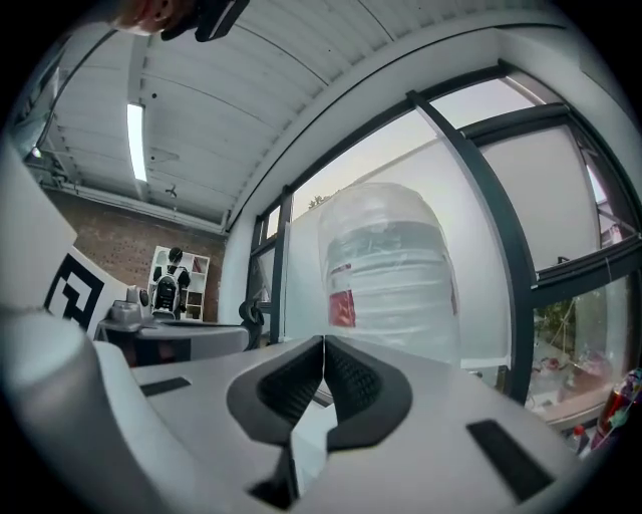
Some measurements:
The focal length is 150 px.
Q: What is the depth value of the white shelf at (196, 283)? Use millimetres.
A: Around 2320 mm.
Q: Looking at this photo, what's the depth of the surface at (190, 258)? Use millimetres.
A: About 2320 mm from the camera.
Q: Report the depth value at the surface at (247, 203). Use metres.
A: Roughly 2.218 m.
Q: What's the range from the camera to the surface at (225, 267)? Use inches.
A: That's 100.0 in.
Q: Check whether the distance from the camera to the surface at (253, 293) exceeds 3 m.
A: No
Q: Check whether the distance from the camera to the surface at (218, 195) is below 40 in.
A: No
